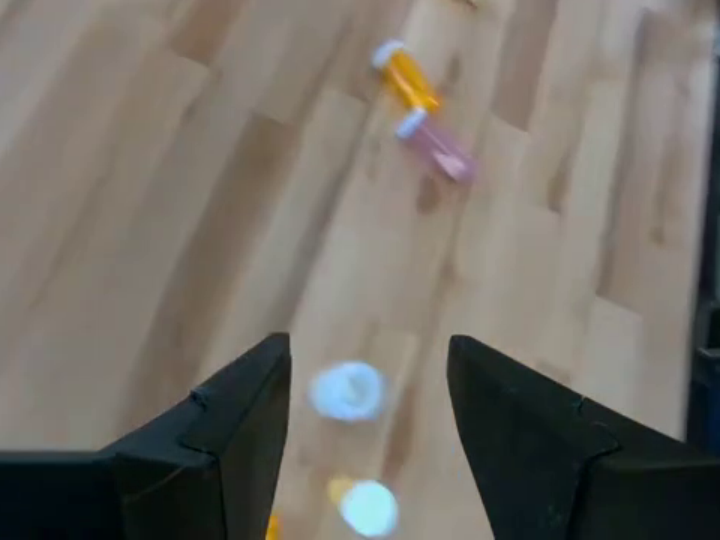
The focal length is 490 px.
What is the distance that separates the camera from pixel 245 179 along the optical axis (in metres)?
0.346

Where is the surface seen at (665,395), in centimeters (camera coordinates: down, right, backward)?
(9.9, 24.0, -39.2)

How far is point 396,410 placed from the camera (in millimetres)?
329

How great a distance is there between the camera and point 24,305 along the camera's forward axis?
28.3 cm

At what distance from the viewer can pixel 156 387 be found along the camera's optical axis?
29.1 cm

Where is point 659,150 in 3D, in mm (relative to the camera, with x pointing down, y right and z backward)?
(-112, 279, -467)

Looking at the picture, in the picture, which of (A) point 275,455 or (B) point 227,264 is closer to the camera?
(A) point 275,455

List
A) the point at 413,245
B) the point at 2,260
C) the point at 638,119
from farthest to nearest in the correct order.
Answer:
the point at 638,119 > the point at 413,245 > the point at 2,260

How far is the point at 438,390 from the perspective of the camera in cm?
34.2

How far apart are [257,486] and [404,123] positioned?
1.169ft

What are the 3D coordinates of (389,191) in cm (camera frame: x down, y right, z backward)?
(-6.0, 2.2, -37.6)

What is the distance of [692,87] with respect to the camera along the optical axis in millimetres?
505

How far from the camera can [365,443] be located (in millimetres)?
317

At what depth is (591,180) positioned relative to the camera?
43.4 centimetres

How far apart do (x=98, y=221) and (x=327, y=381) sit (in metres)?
0.182

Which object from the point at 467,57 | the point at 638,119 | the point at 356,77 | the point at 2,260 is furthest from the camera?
the point at 638,119

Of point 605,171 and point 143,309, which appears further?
point 605,171

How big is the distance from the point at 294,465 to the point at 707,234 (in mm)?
415

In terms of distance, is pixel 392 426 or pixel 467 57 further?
pixel 467 57

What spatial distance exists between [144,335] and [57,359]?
0.167 feet

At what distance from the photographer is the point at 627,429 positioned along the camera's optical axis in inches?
2.60

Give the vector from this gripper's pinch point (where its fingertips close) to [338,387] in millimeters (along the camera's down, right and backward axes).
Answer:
(51, -18, -181)

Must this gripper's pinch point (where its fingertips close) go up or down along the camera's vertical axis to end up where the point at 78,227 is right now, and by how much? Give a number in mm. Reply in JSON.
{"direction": "up", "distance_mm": 48}

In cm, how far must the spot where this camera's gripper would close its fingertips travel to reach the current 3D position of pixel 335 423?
22.2

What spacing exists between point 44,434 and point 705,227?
0.546 metres

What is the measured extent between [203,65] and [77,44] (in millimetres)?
89

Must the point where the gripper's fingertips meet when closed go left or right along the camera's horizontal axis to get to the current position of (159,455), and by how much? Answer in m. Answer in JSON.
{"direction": "left", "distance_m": 0.028}
